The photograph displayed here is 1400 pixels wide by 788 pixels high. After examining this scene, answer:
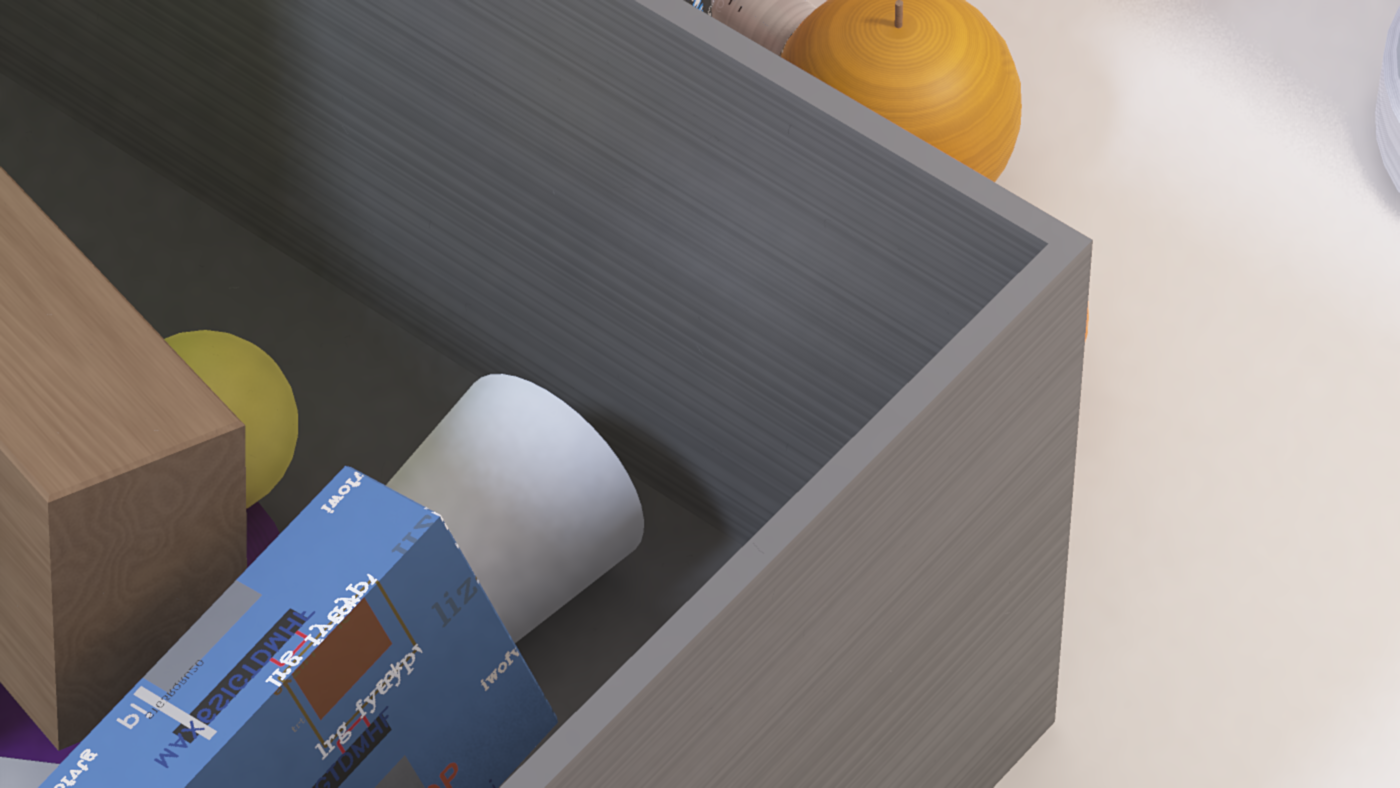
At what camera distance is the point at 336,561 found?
1.297 metres

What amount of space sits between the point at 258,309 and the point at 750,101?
0.901 feet

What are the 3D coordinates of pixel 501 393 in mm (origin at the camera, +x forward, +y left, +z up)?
(1504, 59, 0)

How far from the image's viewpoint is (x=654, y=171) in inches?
57.01

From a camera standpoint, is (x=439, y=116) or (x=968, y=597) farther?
(x=439, y=116)

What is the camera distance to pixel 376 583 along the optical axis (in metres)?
1.287

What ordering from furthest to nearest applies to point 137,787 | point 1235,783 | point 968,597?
1. point 1235,783
2. point 968,597
3. point 137,787

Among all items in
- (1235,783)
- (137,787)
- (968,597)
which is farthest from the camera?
(1235,783)

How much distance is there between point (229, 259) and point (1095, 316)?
27.8 centimetres

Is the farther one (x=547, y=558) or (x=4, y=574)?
(x=547, y=558)

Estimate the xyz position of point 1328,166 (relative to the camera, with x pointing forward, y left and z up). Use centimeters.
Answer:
(165.1, -20.5, 7.4)

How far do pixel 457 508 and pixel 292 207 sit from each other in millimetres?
166

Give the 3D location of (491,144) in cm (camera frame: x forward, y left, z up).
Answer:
(149.8, 6.2, 7.4)

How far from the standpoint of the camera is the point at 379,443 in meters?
1.578

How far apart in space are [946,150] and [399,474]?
212 mm

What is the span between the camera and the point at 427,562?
1298mm

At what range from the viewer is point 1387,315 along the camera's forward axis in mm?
1611

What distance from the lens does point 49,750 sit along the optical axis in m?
1.500

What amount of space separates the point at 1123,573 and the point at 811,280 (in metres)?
0.176

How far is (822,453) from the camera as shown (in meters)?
1.486

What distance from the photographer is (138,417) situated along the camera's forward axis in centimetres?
130.4

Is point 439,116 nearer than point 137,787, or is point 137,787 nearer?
point 137,787

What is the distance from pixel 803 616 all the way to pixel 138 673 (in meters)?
0.177
